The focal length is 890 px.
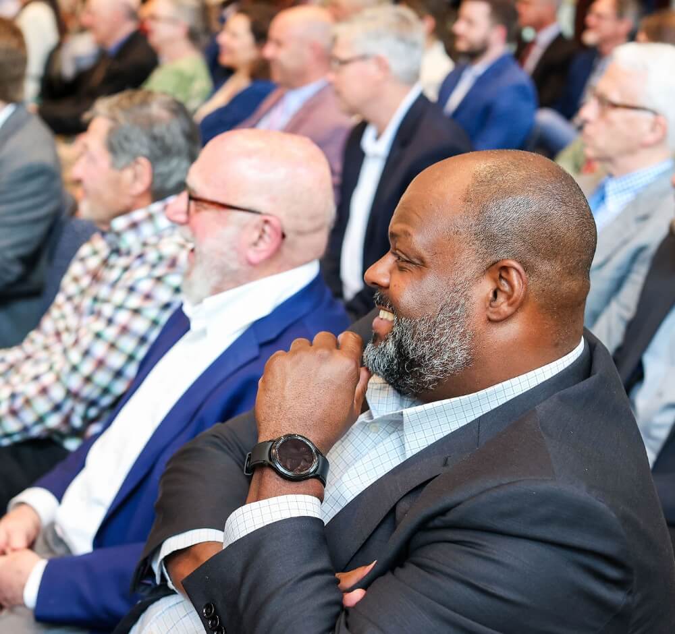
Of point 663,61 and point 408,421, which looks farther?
point 663,61

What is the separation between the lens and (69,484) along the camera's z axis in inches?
73.9

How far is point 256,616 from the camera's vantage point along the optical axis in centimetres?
104

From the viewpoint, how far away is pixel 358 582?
108cm

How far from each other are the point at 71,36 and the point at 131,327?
4922 millimetres

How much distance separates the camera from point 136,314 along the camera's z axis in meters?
2.01

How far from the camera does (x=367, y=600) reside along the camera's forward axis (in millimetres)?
1014

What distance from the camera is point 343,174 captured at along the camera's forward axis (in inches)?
133

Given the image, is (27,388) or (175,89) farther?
(175,89)

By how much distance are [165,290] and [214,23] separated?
5.47 meters

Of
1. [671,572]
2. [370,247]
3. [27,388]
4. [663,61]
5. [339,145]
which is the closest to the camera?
[671,572]

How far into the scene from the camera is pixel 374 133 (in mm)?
3414

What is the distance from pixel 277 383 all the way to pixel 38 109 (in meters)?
4.78

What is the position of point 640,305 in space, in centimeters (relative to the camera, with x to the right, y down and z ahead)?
(71, -3, 209)

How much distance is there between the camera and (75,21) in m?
7.33

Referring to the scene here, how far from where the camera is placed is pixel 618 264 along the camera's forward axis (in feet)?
7.36

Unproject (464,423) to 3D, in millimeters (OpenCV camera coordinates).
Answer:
(169, 142, 1198)

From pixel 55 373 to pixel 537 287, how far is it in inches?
51.3

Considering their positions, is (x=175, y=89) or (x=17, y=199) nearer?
(x=17, y=199)

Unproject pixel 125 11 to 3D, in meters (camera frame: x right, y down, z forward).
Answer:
(-1.35, -1.96, 5.73)

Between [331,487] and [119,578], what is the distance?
53 centimetres

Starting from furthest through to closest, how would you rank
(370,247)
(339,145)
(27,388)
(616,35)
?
(616,35) → (339,145) → (370,247) → (27,388)

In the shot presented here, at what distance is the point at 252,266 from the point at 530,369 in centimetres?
79
